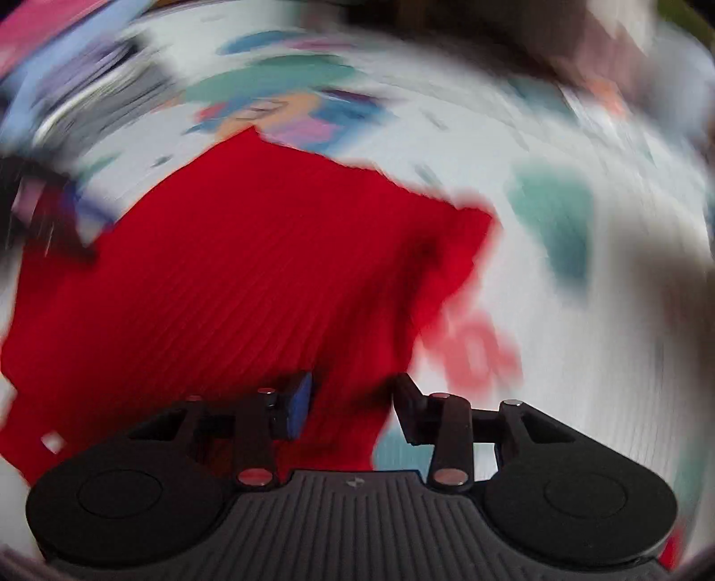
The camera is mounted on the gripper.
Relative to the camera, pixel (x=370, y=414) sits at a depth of 13 cm.
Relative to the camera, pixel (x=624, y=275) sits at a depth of 23 cm.
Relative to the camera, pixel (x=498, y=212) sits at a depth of 27 cm.
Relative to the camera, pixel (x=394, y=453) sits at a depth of 14 cm.
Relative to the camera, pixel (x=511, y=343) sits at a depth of 20 cm.
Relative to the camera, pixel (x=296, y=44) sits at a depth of 72 cm.
